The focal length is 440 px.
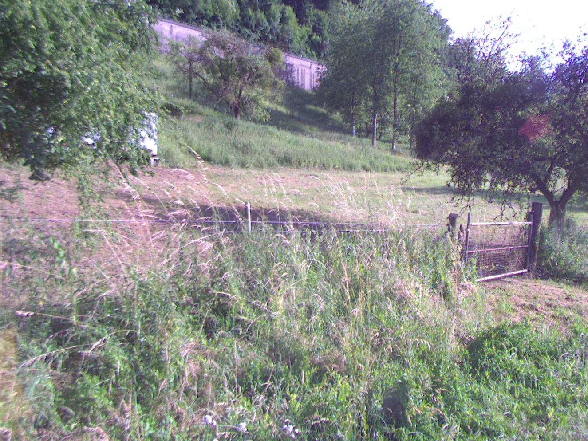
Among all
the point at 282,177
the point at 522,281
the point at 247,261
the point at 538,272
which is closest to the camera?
the point at 247,261

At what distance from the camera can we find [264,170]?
91.4ft

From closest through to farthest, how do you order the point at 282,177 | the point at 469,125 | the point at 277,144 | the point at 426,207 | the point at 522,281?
the point at 522,281, the point at 469,125, the point at 426,207, the point at 282,177, the point at 277,144

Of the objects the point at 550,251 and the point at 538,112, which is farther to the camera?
the point at 538,112

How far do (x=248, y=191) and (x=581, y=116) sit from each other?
41.2 ft

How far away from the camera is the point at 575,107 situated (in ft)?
37.8

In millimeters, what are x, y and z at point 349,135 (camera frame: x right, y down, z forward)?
(7184, -10490, 55617)

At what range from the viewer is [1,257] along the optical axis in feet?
21.9

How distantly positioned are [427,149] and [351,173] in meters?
16.3

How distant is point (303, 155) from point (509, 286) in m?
24.3

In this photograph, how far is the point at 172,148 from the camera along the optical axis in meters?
24.4

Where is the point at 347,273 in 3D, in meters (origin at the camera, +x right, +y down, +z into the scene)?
(0.69, 0.65, 5.59)

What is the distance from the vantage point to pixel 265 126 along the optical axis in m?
34.0

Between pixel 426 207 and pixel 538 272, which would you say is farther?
pixel 426 207

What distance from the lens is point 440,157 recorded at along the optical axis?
15.6 m

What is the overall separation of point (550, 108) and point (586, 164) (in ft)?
7.12

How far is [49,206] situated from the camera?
1052cm

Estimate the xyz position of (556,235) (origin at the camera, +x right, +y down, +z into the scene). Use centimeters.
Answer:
(672, 38, 1081)

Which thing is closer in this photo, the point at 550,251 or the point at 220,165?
the point at 550,251

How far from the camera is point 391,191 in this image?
24837 millimetres

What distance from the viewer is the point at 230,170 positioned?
25545mm

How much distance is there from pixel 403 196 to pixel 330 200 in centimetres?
545

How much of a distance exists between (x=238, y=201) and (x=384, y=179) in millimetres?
15655
